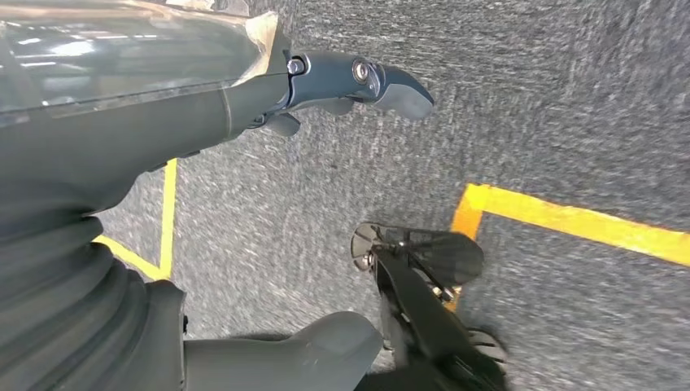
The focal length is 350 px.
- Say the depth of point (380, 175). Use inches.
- Looks like 13.1 in.
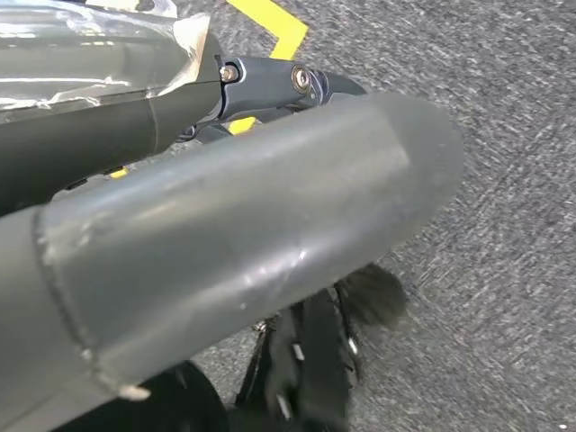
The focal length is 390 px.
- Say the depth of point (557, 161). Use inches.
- Looks like 10.0 in.
